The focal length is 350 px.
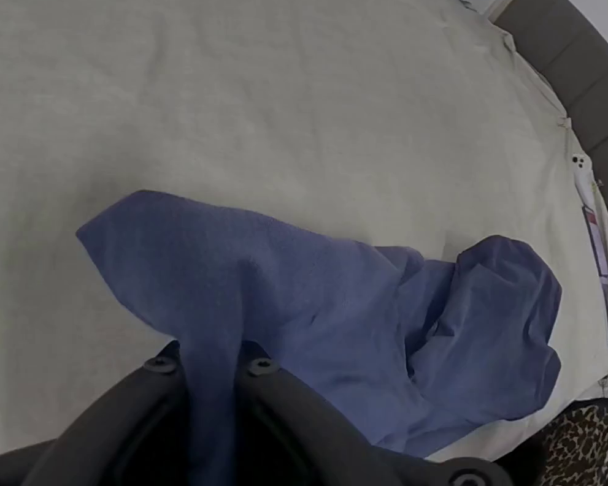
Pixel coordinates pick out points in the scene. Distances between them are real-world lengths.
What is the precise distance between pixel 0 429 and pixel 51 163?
16.1 centimetres

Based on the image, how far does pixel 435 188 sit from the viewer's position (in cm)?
35.8

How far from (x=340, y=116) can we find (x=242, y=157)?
125 mm

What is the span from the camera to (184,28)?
261 millimetres

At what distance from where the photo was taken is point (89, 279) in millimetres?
164

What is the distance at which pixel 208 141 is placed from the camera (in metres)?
0.233

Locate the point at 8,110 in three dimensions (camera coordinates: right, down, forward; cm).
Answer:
(-19.3, -8.5, 15.9)

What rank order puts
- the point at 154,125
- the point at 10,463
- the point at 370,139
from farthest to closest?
1. the point at 370,139
2. the point at 154,125
3. the point at 10,463

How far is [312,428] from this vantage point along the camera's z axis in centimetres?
7.2

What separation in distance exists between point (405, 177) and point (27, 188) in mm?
319

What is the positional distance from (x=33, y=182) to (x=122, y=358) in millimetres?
118

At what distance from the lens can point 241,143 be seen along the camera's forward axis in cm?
24.7

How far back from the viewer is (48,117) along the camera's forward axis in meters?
0.174

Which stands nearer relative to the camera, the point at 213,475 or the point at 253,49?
the point at 213,475

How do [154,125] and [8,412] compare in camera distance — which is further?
[154,125]

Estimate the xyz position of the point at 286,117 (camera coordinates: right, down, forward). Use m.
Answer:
(-0.012, -0.105, 0.281)

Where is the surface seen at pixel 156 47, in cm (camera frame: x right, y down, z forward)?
(-11.7, -16.3, 23.8)

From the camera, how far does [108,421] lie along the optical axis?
0.062 meters

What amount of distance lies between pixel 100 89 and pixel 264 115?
5.16 inches

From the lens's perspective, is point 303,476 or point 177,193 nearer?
point 303,476

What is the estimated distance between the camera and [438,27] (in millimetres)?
614

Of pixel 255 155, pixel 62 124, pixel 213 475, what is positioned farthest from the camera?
pixel 255 155

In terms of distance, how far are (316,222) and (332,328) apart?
10.1cm
